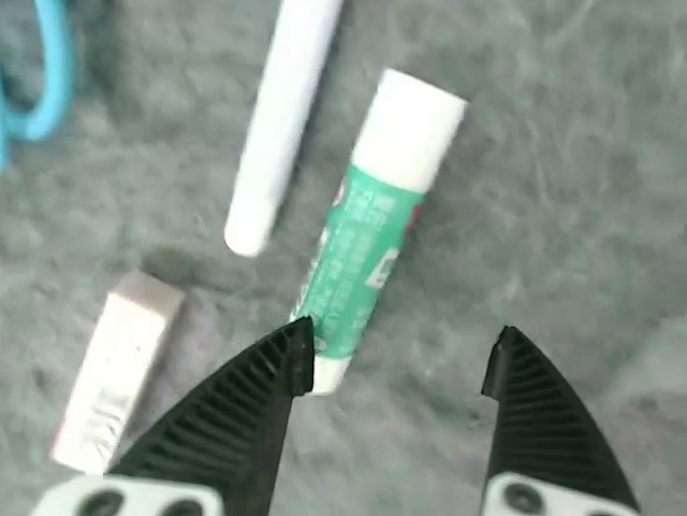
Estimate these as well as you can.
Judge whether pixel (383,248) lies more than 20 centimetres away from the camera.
no
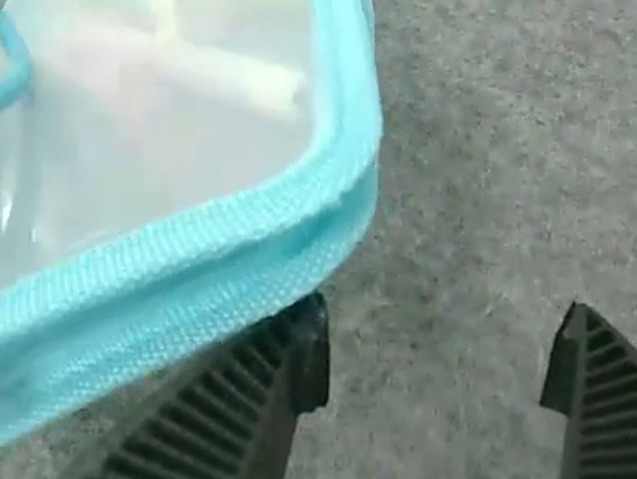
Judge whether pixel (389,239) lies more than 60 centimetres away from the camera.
no
